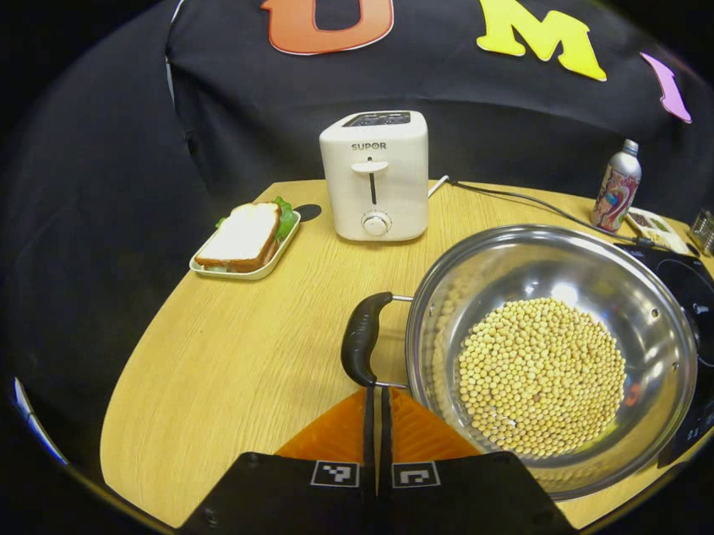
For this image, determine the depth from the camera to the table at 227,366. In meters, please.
Depth: 0.226 m.
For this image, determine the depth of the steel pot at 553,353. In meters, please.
Depth: 0.179 m.
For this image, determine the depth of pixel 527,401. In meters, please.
Depth: 0.155 m.
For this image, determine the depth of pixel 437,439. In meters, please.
Depth: 0.084 m.
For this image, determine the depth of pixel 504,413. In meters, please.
Depth: 0.153 m.
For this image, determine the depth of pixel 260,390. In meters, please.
Depth: 0.205 m.
